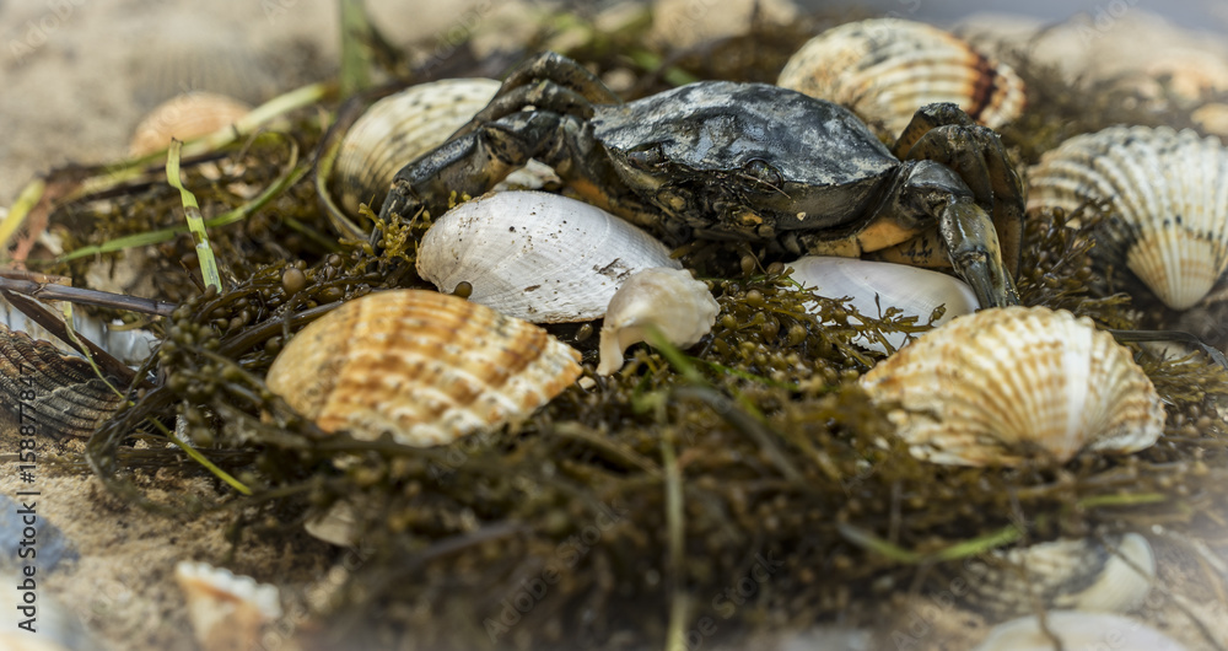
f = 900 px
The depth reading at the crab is 12.7 centimetres.
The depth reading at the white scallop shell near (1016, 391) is 10.5 centimetres.
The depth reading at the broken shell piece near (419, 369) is 10.7 centimetres.
